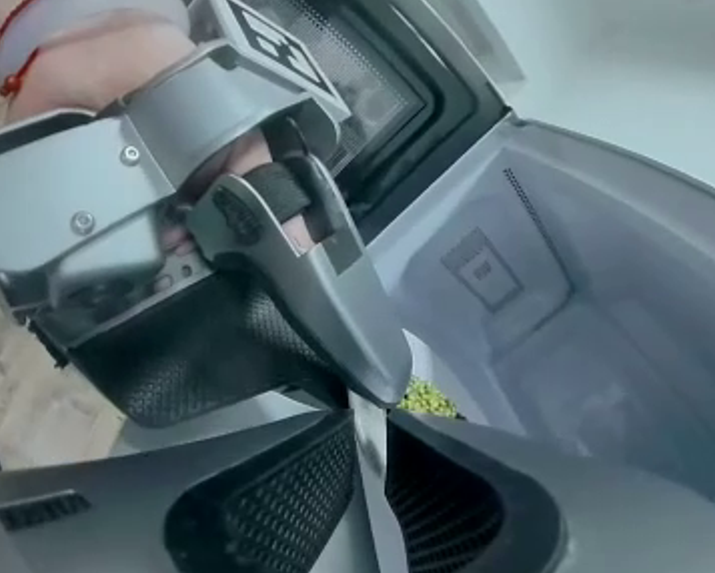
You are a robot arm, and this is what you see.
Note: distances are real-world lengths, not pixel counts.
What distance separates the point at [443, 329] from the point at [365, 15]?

They're about 32.3 centimeters apart.

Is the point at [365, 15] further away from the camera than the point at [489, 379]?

No

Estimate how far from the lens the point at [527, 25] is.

152.7 centimeters, roughly.

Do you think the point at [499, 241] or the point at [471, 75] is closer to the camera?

That's the point at [471, 75].

